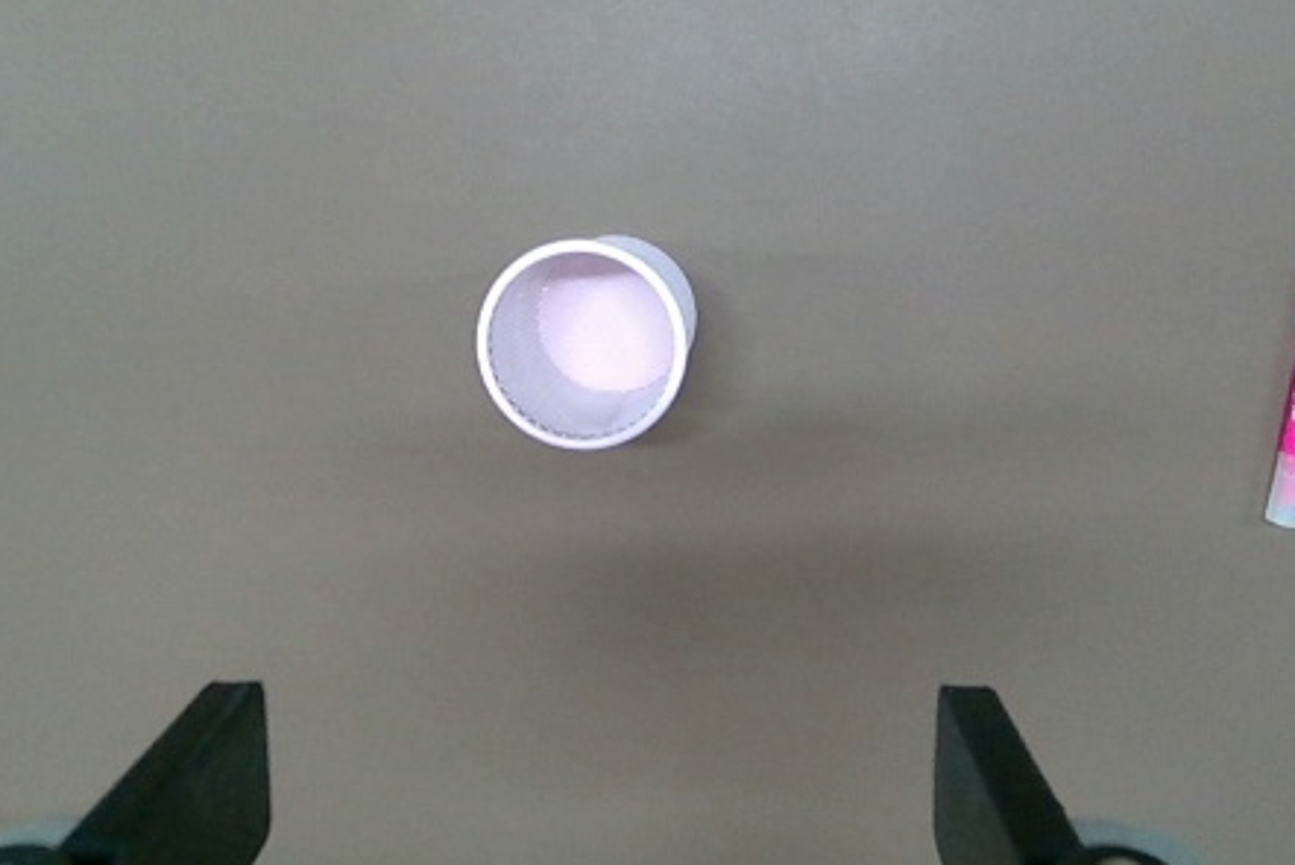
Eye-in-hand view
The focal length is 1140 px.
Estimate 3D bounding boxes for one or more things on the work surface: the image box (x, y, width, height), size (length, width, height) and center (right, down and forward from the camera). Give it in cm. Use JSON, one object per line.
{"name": "white cup", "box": [478, 235, 219, 217], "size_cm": [9.4, 8.6, 8.7], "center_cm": [-2.1, -4.6, 53.0]}

